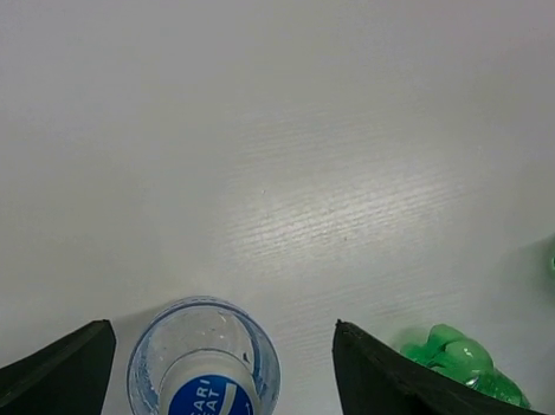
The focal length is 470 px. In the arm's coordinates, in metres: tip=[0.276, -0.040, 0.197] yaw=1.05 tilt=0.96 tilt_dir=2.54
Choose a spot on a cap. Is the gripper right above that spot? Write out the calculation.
Cap: pixel (207, 396)
Spot straight below the gripper: (217, 330)
Error right in the picture ≈ -0.005 m
Error up in the picture ≈ -0.018 m
Picture right, in the arm's axes = (cos(yaw), sin(yaw)) = (cos(1.05), sin(1.05)) = (0.498, 0.867)
Picture up, in the arm's axes = (-sin(yaw), cos(yaw)) = (-0.867, 0.498)
Move = error right * picture right + error up * picture up = -0.005 * (0.498, 0.867) + (-0.018) * (-0.867, 0.498) = (0.013, -0.013) m
Goal = tip + move = (0.276, -0.040) + (0.013, -0.013) = (0.289, -0.053) m
Length of the move = sqrt(0.013^2 + (-0.013)^2) = 0.018 m
Lined up (within 0.02 m)? 0.018 < 0.02, so yes
